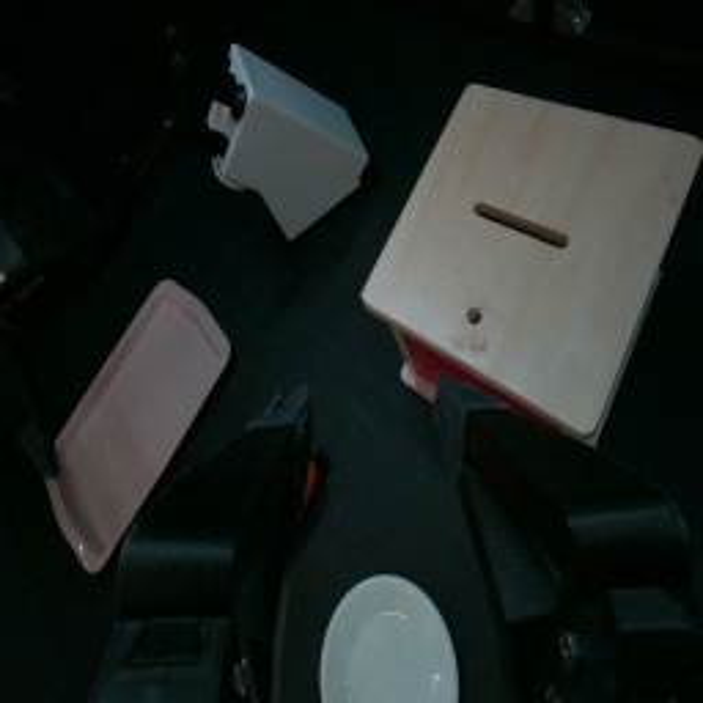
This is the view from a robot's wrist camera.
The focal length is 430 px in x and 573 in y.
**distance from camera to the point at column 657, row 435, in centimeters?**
29.8 cm

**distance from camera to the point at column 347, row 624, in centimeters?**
32.1 cm

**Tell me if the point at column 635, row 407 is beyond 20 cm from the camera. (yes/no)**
yes

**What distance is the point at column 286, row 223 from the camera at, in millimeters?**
460 mm

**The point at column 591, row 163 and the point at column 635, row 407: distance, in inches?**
5.7 in

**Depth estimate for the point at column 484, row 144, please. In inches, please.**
11.1 in

